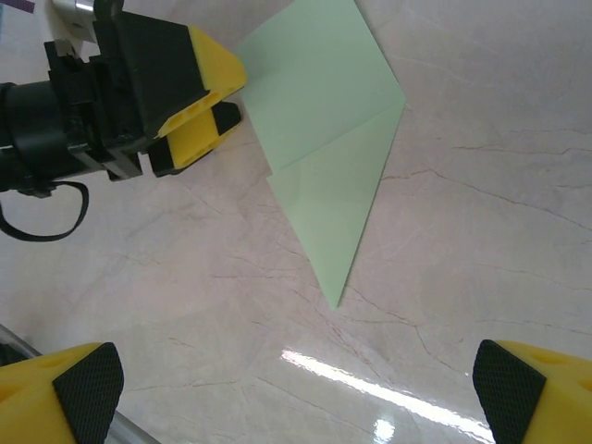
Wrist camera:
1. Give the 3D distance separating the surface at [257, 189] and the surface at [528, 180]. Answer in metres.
I get 0.17 metres.
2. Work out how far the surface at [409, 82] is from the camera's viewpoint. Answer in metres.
Its depth is about 0.21 metres.
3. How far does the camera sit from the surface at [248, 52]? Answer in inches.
Its depth is about 11 inches.
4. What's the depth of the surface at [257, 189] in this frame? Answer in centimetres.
The camera is 27 centimetres from the surface at [257, 189].
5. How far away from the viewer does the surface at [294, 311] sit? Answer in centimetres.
It's 24 centimetres away.
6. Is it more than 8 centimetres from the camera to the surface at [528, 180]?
Yes
